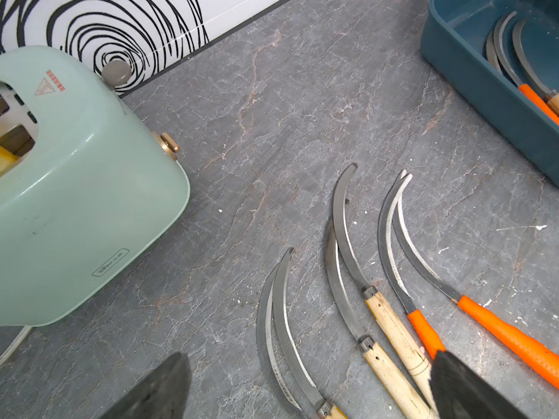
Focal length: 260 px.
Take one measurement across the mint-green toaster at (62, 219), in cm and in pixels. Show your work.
Actual span ~ 24.3 cm
Endpoints: (62, 53), (62, 316)
Span in the image = 316 - 53 = 263 px
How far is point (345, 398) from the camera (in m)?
0.283
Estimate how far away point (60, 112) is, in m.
0.197
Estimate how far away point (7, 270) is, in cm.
20.5
